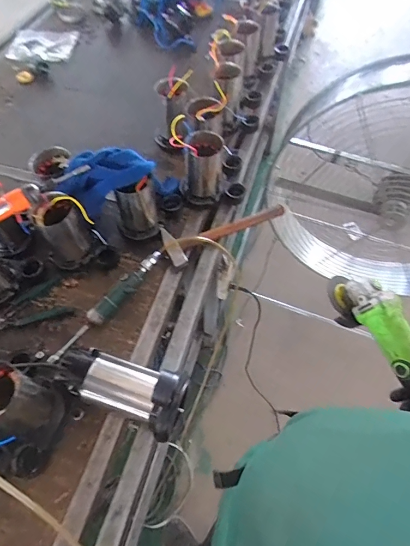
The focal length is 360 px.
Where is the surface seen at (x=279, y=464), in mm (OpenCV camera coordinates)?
(80, 207, 392)

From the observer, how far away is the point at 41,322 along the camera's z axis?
79.9 centimetres

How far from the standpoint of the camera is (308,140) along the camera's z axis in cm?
116.0

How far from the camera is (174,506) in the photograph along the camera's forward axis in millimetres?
1249

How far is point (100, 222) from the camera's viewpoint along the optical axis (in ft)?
2.983

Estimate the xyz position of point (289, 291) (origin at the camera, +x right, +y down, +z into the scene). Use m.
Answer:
(0.433, 0.093, 1.841)

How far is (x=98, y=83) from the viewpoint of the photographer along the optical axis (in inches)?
52.44

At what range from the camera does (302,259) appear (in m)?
1.424

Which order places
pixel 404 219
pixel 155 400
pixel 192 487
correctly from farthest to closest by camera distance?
1. pixel 192 487
2. pixel 404 219
3. pixel 155 400

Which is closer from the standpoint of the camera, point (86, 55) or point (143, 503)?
point (143, 503)

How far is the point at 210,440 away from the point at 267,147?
166.0cm

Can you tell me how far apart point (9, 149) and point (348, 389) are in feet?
5.202

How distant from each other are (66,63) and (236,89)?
2.396 ft

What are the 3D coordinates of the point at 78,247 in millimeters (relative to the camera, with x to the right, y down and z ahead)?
(-293, -59, 823)

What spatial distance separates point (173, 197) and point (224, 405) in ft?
3.029

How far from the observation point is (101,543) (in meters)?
0.577

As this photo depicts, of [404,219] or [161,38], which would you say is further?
[161,38]

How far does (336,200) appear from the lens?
125.5cm

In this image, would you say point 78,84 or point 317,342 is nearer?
point 78,84

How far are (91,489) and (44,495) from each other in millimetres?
82

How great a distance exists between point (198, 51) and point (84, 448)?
4.858ft

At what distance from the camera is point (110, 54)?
1.397m

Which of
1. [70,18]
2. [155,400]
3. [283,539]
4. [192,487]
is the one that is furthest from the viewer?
[70,18]
